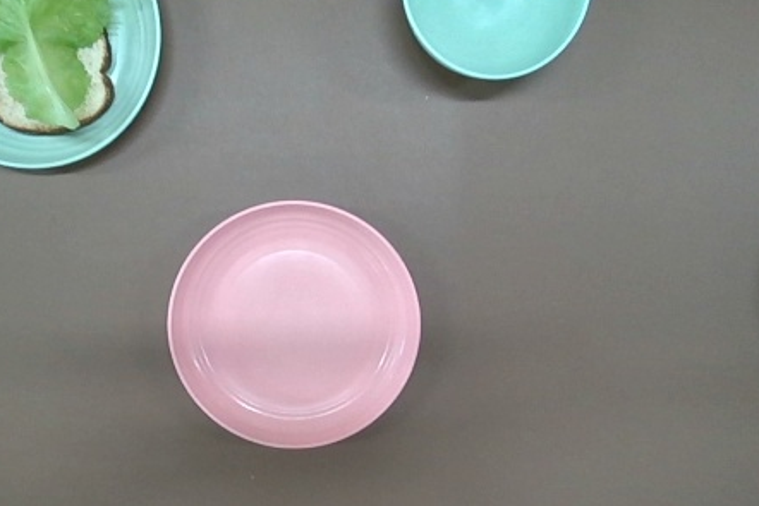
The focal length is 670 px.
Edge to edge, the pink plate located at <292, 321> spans 20 cm.
